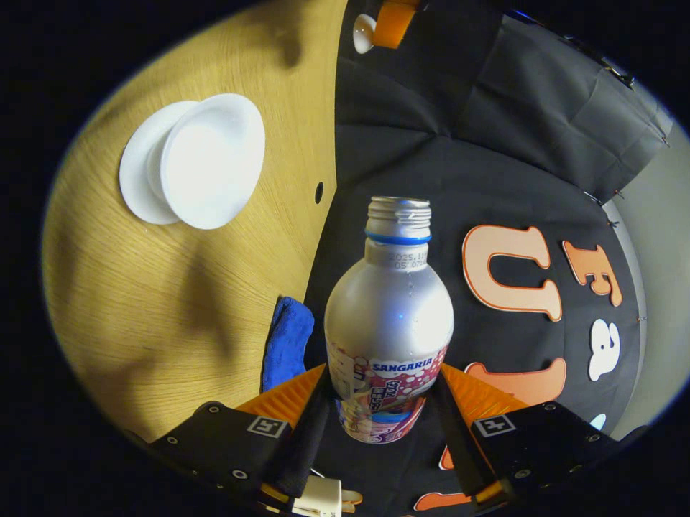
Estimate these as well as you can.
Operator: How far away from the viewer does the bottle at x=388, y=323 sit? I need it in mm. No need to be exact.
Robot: 79 mm
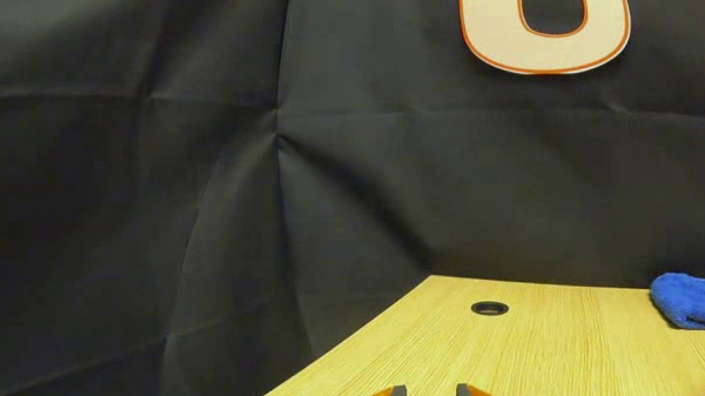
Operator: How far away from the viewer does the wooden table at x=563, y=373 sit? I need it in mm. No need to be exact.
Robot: 290 mm
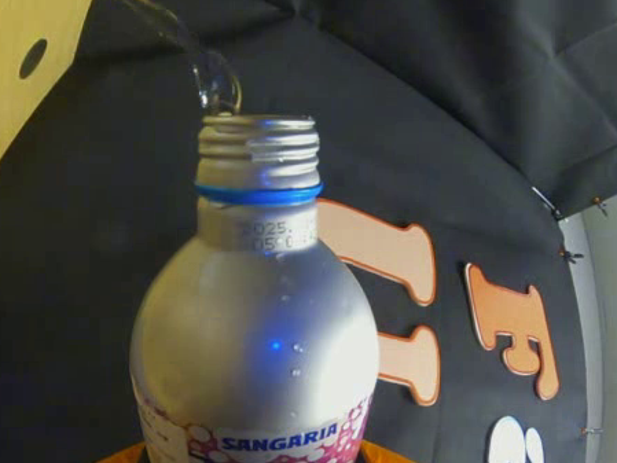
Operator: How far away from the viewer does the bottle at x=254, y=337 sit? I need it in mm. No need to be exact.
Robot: 81 mm
